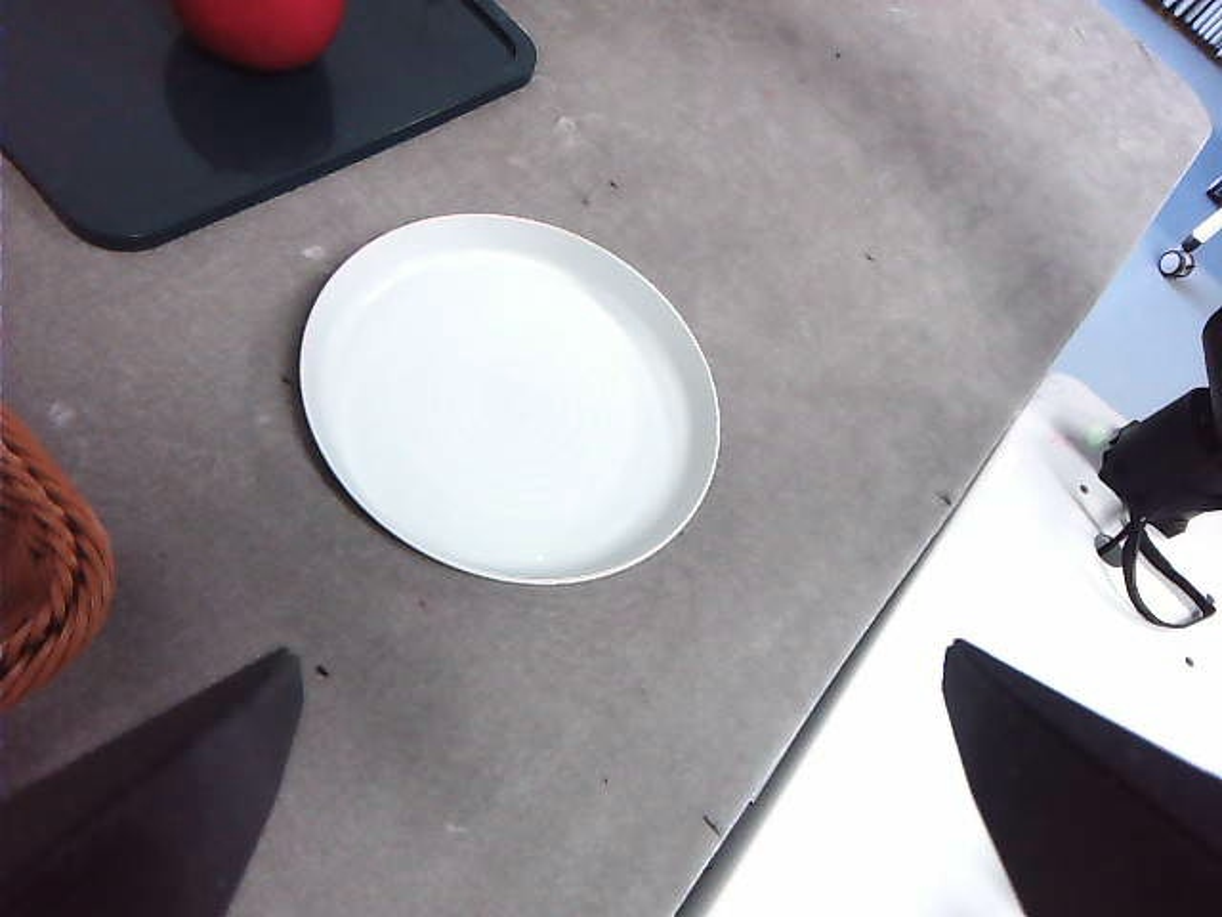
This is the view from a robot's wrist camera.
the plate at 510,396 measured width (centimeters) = 18.8
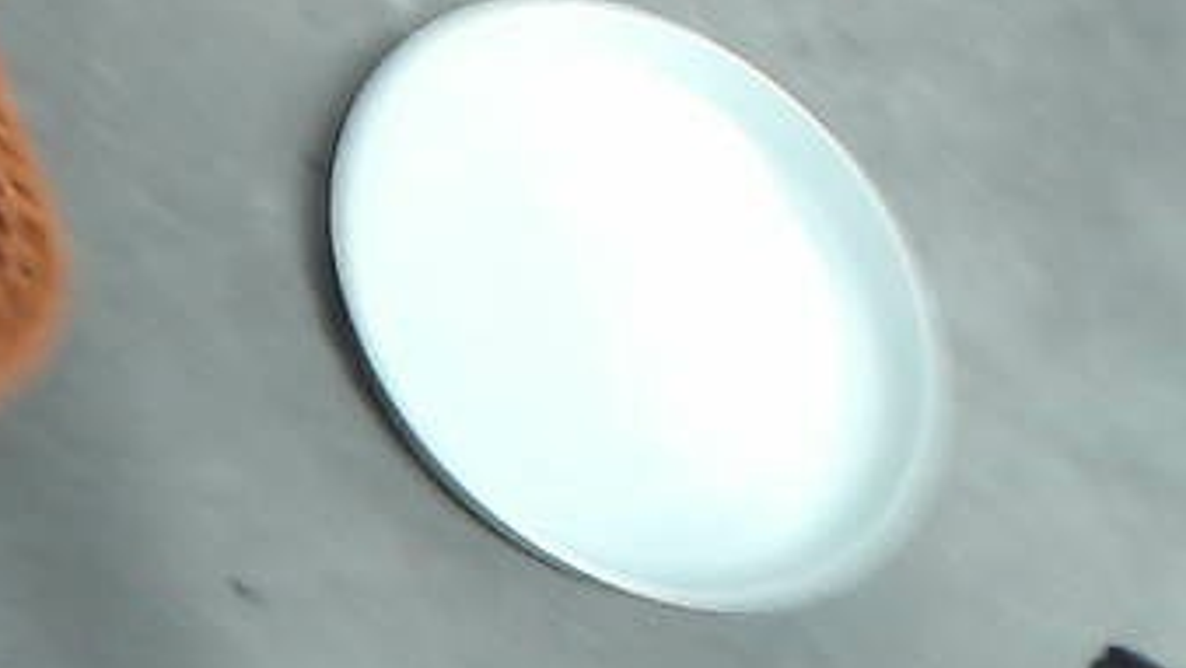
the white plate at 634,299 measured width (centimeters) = 19.3
